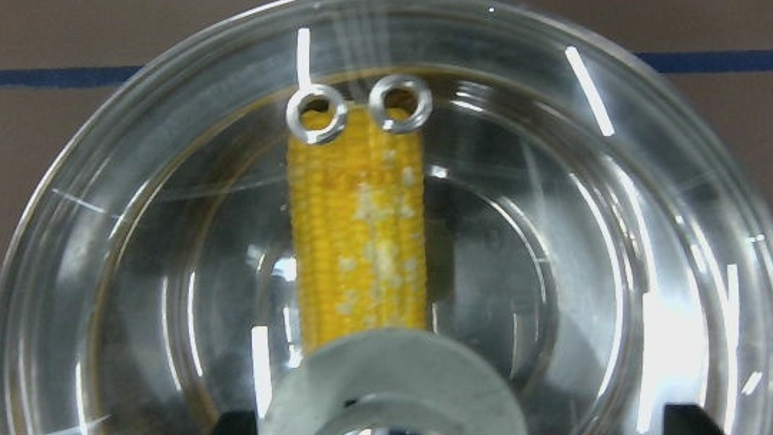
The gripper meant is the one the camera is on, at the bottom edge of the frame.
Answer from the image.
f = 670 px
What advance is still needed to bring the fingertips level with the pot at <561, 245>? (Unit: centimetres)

Around 13 centimetres to go.

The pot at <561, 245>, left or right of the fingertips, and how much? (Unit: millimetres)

It comes to 55 millimetres to the right.

